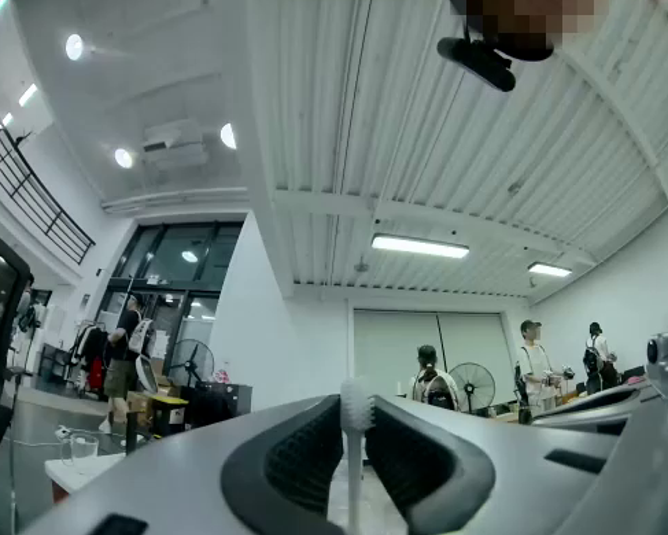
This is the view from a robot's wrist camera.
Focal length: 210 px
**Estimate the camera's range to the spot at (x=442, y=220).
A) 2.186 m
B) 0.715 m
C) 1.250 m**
A

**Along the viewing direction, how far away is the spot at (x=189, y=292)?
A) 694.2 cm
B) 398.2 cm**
B

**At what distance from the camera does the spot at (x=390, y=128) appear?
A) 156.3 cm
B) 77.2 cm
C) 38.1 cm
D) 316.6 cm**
A

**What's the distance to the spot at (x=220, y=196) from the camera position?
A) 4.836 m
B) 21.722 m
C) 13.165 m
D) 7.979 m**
A

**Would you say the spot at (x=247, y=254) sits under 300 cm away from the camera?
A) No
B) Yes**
A

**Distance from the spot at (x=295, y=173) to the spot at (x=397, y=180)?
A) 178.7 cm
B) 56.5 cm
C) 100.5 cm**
C

